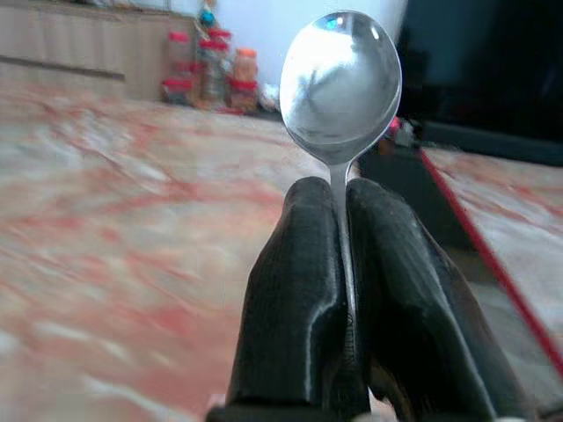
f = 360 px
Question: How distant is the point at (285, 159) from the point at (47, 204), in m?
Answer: 0.378

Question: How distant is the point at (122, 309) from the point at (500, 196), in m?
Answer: 0.639

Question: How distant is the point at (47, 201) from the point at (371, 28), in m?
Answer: 0.423

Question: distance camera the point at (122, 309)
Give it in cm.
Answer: 28.3

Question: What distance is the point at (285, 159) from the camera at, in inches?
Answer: 25.7

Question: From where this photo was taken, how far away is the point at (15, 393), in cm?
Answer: 21.3

